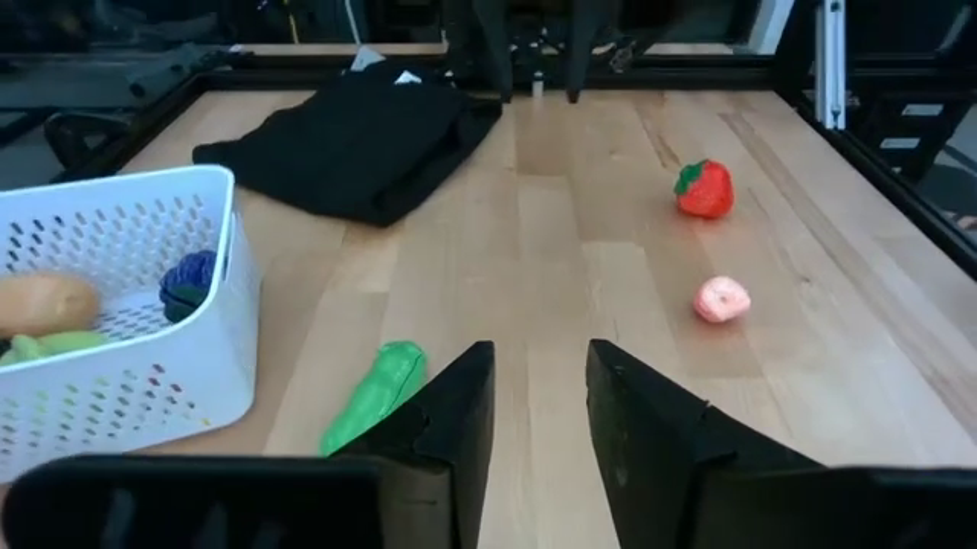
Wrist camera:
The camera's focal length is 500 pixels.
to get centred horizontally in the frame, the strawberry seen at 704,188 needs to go left.
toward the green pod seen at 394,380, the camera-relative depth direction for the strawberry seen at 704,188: closer
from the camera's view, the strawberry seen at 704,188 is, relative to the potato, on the right.
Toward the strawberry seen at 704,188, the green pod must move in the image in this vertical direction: up.
